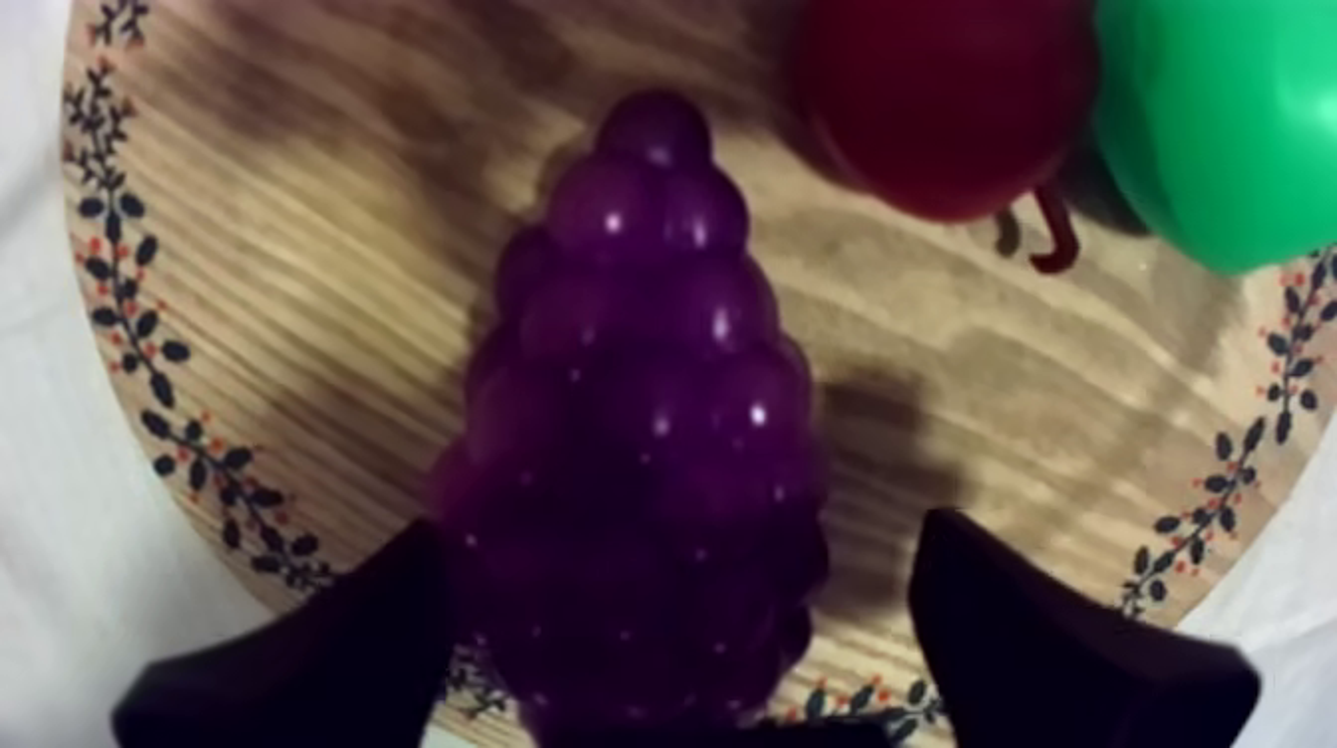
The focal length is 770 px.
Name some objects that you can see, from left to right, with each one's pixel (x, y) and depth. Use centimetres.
1. round wooden board: [291, 219]; 14.5 cm
2. purple toy grapes: [627, 504]; 10.7 cm
3. red toy fruit: [944, 110]; 10.1 cm
4. green plastic toy: [1216, 120]; 9.1 cm

